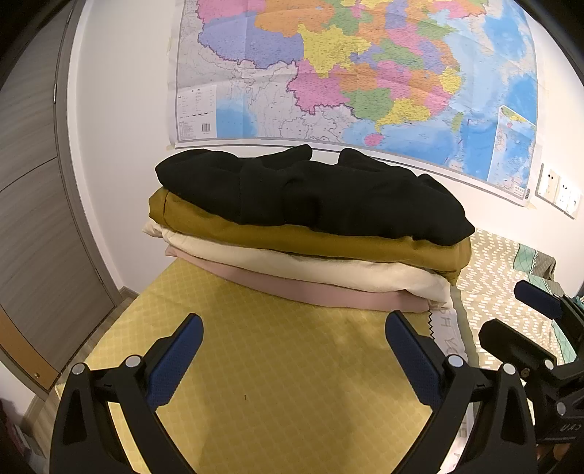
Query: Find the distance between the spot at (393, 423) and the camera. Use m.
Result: 0.15 meters.
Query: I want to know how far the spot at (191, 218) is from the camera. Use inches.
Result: 11 inches.
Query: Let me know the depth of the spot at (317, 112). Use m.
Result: 0.39 meters.
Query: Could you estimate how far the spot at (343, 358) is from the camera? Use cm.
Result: 21 centimeters.
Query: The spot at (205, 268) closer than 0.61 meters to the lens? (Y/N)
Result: Y.
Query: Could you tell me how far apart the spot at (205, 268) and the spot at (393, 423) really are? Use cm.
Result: 31 centimeters.
